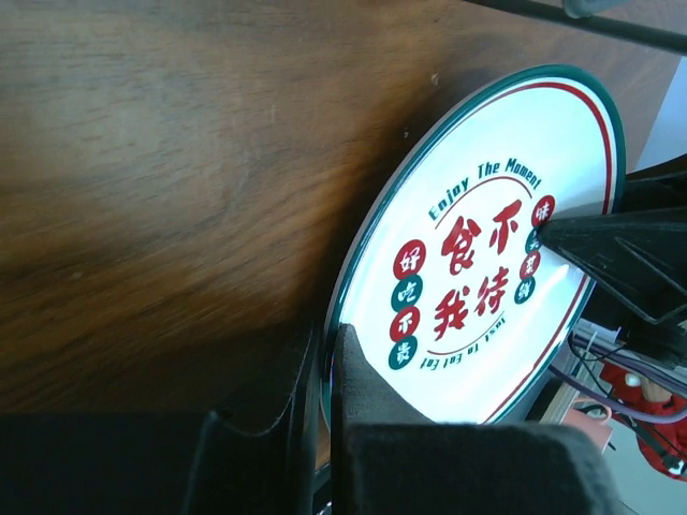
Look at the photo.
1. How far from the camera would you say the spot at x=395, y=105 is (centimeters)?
about 13.8 centimeters
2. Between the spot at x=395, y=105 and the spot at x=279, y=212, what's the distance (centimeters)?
about 5.5 centimeters
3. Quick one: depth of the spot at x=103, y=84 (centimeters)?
about 7.4 centimeters
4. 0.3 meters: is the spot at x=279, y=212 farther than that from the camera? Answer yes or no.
no
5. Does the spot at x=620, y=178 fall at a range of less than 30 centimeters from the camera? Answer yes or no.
yes
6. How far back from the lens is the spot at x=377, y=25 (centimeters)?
about 11.8 centimeters
